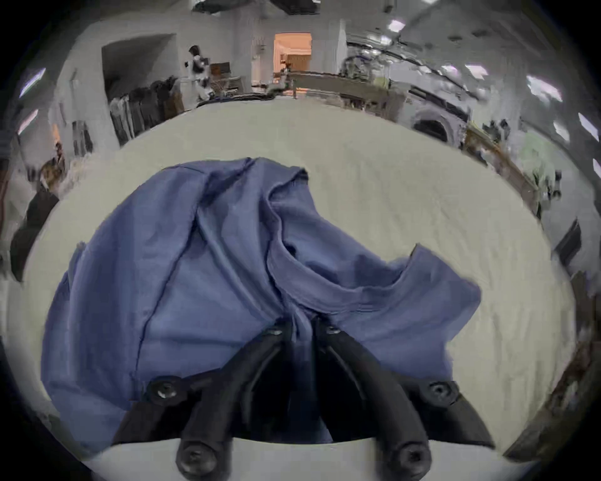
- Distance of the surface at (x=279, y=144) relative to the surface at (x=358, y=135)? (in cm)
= 19.6
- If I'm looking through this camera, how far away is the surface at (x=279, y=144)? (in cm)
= 26.0
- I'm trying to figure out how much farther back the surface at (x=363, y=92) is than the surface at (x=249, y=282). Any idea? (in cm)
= 88.8
